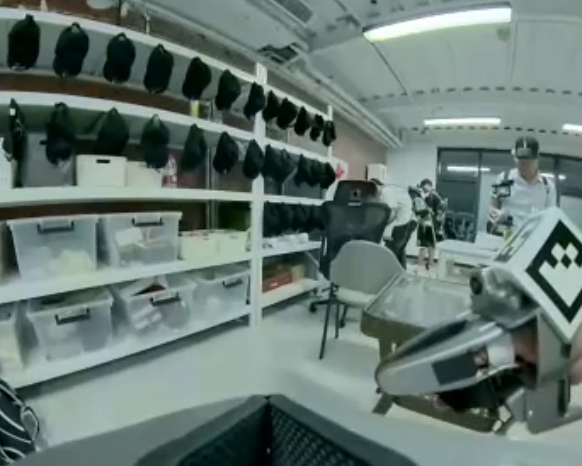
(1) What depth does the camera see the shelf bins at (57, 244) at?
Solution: 90.2 cm
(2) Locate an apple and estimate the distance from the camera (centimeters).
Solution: I can't answer that: there isn't an apple in the photo.
